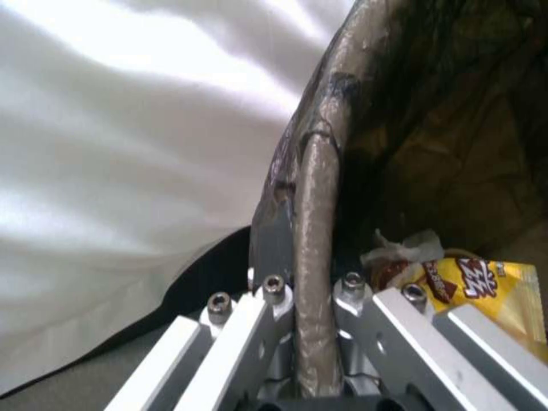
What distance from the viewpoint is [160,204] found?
21.2 cm

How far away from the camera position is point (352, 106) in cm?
10.6

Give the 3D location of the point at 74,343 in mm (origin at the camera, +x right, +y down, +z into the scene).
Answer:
(-186, 96, 257)

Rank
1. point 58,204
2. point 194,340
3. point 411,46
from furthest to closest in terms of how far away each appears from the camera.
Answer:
point 58,204 → point 411,46 → point 194,340

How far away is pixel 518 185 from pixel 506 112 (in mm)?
46

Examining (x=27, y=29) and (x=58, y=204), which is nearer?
(x=27, y=29)

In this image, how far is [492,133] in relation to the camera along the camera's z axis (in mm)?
193

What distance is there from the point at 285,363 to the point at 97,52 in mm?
164

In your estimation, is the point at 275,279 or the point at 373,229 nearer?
the point at 275,279

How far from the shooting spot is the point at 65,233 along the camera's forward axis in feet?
0.638

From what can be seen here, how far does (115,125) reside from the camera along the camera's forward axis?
178mm

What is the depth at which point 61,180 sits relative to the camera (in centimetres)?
18.1

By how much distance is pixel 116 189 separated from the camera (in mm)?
195

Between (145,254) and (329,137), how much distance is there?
18.4 cm

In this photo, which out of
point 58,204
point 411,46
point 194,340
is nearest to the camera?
point 194,340

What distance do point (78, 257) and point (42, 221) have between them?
0.102 ft

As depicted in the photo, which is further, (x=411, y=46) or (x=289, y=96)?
(x=289, y=96)

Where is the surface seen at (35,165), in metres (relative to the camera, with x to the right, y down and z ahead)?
(-0.149, -0.020, 0.172)

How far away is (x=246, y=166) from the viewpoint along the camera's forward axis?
221mm

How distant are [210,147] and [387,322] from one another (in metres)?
0.159

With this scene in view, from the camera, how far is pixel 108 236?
208 millimetres

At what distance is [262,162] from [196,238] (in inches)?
3.01

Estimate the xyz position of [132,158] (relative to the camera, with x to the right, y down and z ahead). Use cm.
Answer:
(-9.7, -2.5, 19.1)
